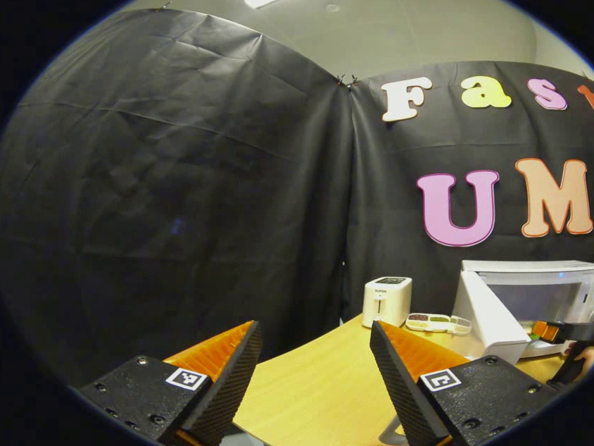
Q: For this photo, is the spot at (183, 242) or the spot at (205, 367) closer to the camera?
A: The spot at (205, 367)
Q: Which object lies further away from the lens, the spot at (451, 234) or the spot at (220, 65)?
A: The spot at (451, 234)
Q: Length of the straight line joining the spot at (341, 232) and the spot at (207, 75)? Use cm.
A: 82.1 centimetres
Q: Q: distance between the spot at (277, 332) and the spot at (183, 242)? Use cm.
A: 42.4 centimetres
